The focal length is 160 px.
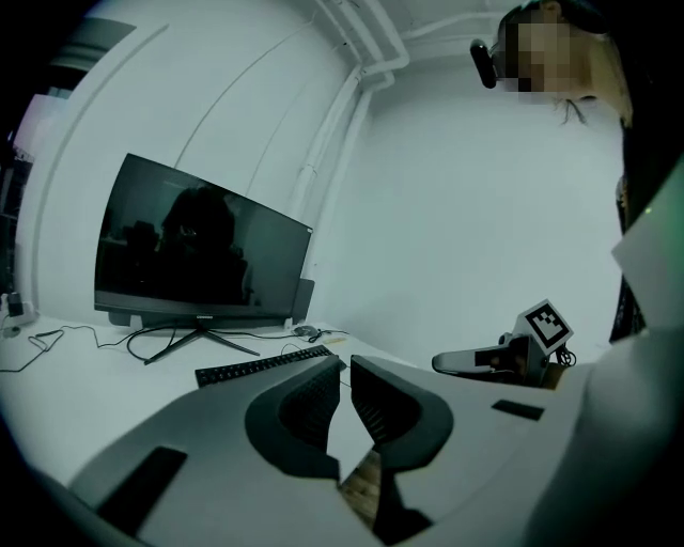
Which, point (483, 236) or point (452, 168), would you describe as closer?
point (483, 236)

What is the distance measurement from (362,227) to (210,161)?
879 mm

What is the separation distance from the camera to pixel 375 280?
36.68 inches

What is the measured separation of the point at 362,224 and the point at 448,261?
0.57 meters

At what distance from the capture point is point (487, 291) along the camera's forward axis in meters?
0.61

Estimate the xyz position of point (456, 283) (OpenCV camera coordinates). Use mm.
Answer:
(551, 43, 698)

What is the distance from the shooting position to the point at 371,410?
7.8 cm

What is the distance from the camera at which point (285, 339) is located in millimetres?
635

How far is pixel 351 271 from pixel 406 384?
970 mm

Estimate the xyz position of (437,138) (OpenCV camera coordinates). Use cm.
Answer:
(63.8, -93.4, 81.5)

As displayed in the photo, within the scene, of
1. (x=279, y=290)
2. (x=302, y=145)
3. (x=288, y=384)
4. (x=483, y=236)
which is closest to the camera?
(x=288, y=384)

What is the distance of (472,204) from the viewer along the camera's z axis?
686 millimetres

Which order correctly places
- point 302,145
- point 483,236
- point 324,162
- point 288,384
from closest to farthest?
point 288,384
point 483,236
point 302,145
point 324,162

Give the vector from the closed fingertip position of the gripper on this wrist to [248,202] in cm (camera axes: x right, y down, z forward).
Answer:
(-29.1, -26.9, 30.6)

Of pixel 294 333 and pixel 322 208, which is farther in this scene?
pixel 322 208

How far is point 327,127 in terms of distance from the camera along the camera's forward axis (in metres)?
0.74

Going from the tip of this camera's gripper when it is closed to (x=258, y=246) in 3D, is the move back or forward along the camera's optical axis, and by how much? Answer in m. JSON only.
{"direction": "forward", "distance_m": 0.360}

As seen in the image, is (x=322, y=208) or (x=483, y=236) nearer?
(x=483, y=236)

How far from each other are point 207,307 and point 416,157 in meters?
1.34

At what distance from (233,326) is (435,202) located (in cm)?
115.5

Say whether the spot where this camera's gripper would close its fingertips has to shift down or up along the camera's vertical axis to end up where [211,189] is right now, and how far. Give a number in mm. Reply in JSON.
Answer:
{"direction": "up", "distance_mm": 279}

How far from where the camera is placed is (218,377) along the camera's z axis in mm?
273

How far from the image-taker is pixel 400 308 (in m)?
0.83

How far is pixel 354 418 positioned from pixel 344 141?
1.42 metres

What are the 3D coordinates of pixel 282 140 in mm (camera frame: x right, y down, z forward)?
(-308, -677, 646)

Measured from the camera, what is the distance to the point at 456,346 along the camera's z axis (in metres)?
0.65

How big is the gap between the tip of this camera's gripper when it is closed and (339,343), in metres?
0.70
